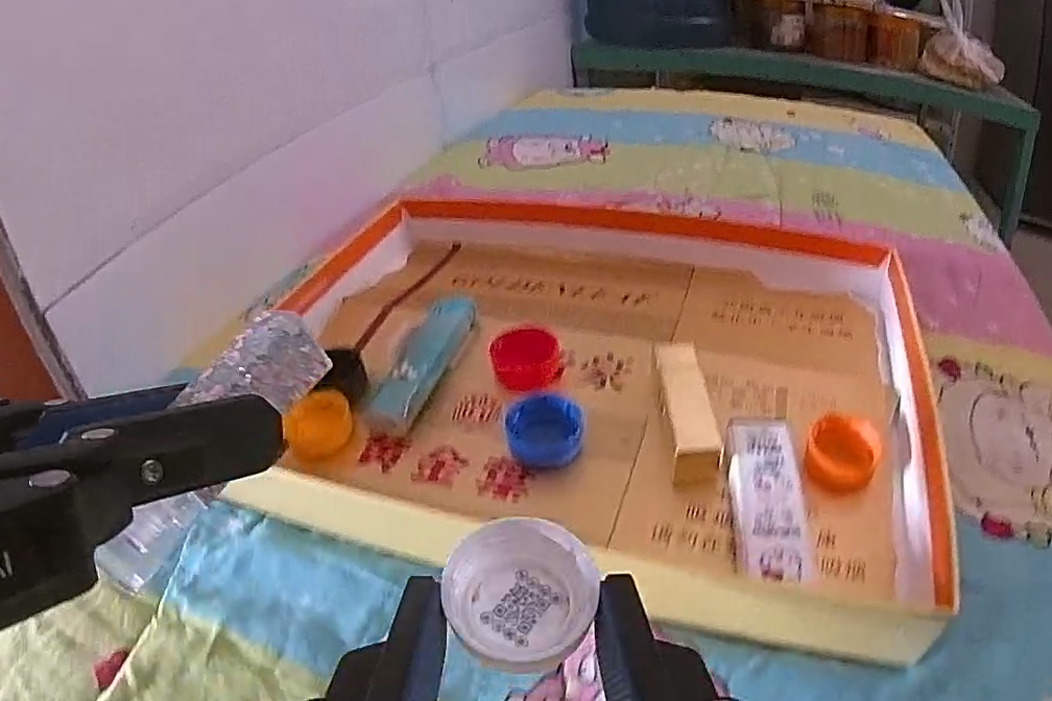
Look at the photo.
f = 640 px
Q1. Destination is the light blue box @ (x=424, y=360). Moving the white bottle cap @ (x=523, y=605) there: closer to the camera or farther from the camera?
A1. Farther

Q2. Starting from the white printed box @ (x=768, y=501), which way in the image do you go to reach the light blue box @ (x=424, y=360): up or down?
A2. Up

Q3. Which way, left or right, should the gold box @ (x=688, y=412) be dragged across the image to reach the white bottle cap @ (x=523, y=605)?
A3. Left

Q4. Measured from the camera's view, what's the offset of the orange-rimmed cardboard tray @ (x=918, y=395) from the white printed box @ (x=768, y=501) in left/right, up/down and forward/back?
A4. Right: 0.075m; up: 0.038m; forward: 0.015m

Q5. When the white bottle cap @ (x=523, y=605) is moved over to the gold box @ (x=688, y=412), does it end up farther from the camera or closer to it?
A5. Farther

Q6. Is the light blue box @ (x=424, y=360) to the right of the orange-rimmed cardboard tray @ (x=918, y=395) or to the left of it, in the image?
A6. Left

Q7. To reach the orange-rimmed cardboard tray @ (x=918, y=395) in this image, which way should the white bottle cap @ (x=523, y=605) go vertically?
A7. Up

Q8. Suppose the fingers open to 0.01m. Is the white bottle cap @ (x=523, y=605) narrow enough to slip between them?
A8. No

